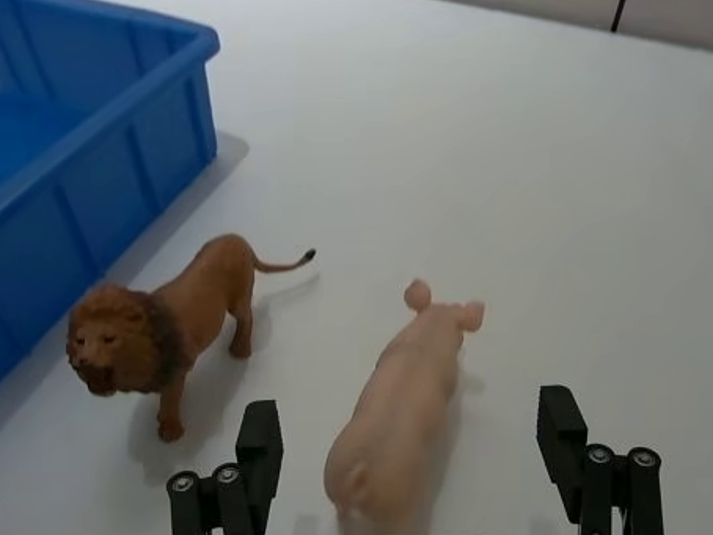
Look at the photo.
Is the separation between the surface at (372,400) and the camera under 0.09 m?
Nope.
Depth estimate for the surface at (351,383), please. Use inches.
Maybe 10.1 in.
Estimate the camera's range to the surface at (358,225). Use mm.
About 322 mm from the camera.
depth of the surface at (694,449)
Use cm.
Approximately 23.4 cm.
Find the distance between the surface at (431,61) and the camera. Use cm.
About 44.3 cm.
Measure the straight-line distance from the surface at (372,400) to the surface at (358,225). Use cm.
Roughly 13.4 cm in a straight line.
